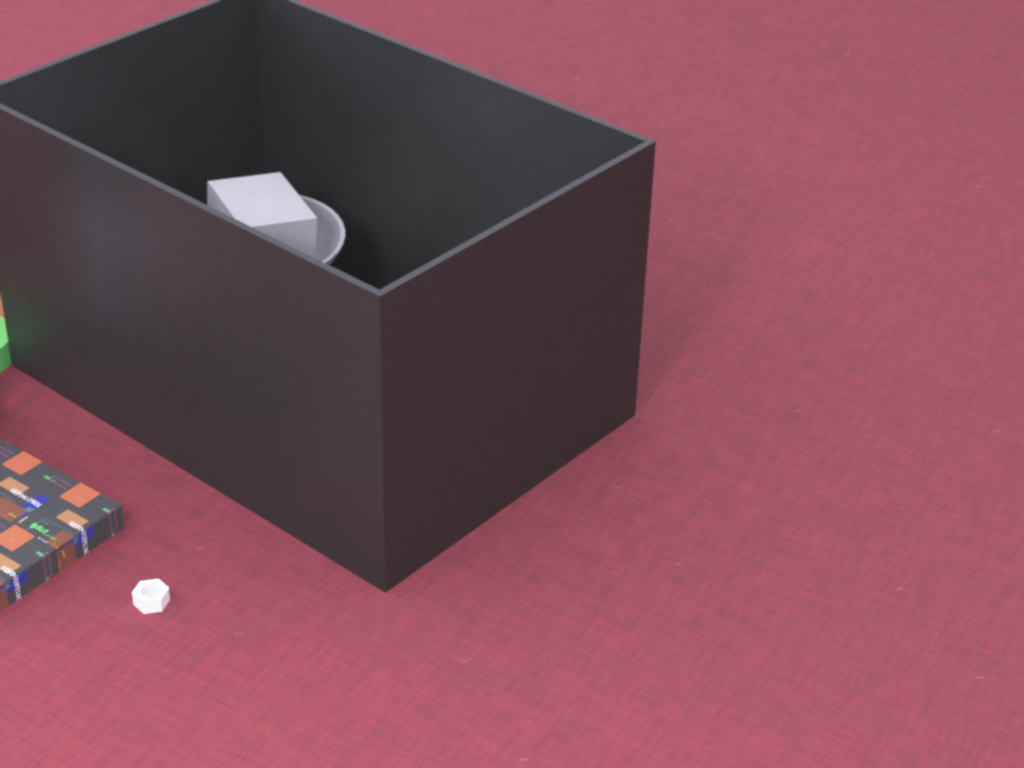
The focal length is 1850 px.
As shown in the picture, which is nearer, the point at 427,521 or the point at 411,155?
the point at 427,521

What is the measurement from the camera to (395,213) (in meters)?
1.403

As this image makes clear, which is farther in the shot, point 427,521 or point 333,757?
point 427,521

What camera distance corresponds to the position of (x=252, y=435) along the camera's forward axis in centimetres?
118.8

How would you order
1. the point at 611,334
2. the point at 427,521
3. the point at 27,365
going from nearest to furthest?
the point at 427,521
the point at 611,334
the point at 27,365

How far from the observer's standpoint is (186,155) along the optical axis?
1.412 meters

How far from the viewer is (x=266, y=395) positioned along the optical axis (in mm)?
1158

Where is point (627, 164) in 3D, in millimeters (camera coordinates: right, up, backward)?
(74, 141, -1189)

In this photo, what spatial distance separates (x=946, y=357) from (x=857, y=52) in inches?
21.74

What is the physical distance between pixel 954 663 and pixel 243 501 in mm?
469

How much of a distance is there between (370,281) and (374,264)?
0.060 feet

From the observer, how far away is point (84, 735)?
1057 mm

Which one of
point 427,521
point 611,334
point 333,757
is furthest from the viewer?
point 611,334

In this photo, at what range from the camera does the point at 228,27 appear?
1394 mm

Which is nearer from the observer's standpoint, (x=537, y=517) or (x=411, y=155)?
(x=537, y=517)

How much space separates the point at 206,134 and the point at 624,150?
37.0 centimetres

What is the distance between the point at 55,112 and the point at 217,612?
0.390m

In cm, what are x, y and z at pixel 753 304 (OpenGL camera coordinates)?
(19.1, 6.3, -145.8)

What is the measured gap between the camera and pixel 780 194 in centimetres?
160.8

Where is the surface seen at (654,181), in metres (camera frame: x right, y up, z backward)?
(0.125, 0.178, -1.622)

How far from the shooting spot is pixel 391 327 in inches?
41.74

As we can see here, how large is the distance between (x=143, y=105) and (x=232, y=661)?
18.03 inches

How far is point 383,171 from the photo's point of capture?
1.391m
